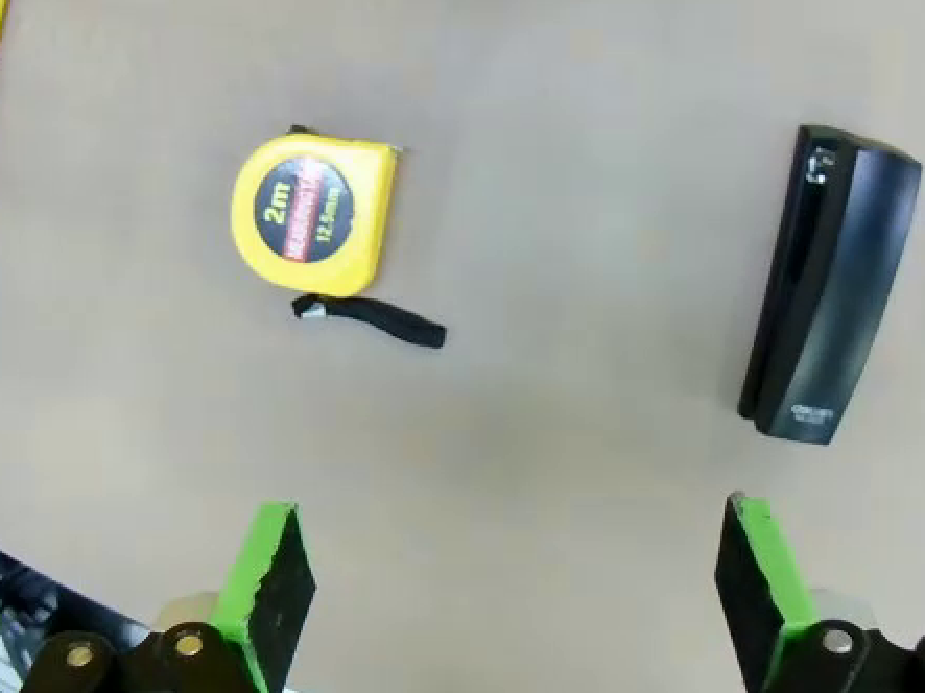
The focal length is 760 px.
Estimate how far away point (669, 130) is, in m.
0.284
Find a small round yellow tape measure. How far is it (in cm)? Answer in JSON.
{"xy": [310, 190], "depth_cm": 27.2}
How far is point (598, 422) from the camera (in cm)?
30.0
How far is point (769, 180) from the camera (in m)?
0.285
